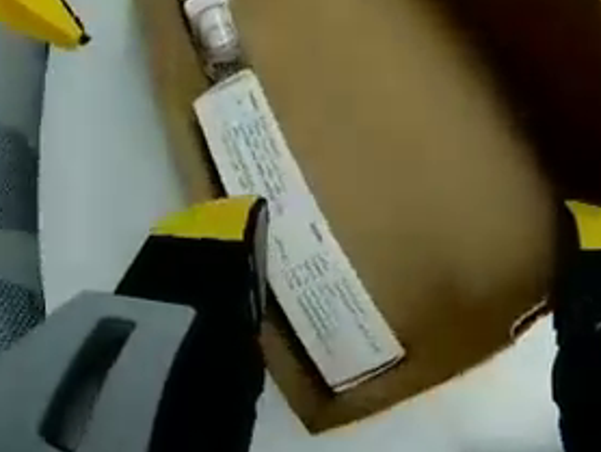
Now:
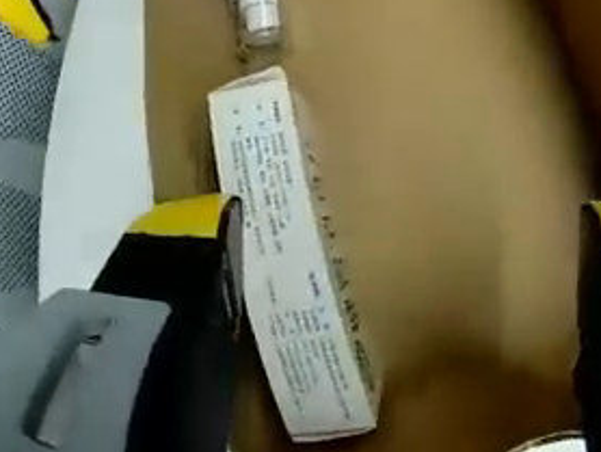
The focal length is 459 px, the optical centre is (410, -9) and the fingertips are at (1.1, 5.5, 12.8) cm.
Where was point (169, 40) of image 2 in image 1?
[159, 45]
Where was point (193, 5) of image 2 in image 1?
[172, 28]
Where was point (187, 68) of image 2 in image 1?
[178, 78]
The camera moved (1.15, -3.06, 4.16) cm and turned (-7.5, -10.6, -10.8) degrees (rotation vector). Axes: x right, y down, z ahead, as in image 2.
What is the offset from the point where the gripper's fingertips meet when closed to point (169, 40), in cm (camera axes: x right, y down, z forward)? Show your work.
In image 1: (159, 45)
Lens distortion: significant, but it mostly cancels in the depth
Without the rotation = (159, 45) rotated by (7.5, 10.6, 10.8) degrees = (260, -54)
Disparity in y = -54 - 40 = -94 px
Pixels from centre = -54 - (-9) = -45 px
Depth = (focal length × move down - pixels from centre × move ahead) / disparity = (459 × (-3.06) - (-45) × 4.16) / (-94) = (-1404.54 - (-187.2)) / (-94) = -1217.34 / (-94) = 13.0 cm
Right of the camera ≈ -7.6 cm
Down from the camera ≈ 1.5 cm
From the fingertips = (right, down, depth) - fingertips = (-7.6, 1.5, 13.0) - (1.1, 5.5, 12.8) = (-8.7, -4.0, 0.2) cm
Between the fingers? no
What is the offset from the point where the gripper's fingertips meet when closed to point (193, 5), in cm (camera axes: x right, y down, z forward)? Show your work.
In image 1: (172, 28)
Lens distortion: too large to triangulate
Depth by eye ≈ 16.5 cm
Right of the camera ≈ -8.5 cm
Down from the camera ≈ 0.5 cm
From the fingertips = (right, down, depth) - fingertips = (-8.5, 0.5, 16.5) - (1.1, 5.5, 12.8) = (-9.6, -5.0, 3.7) cm
Between the fingers? no
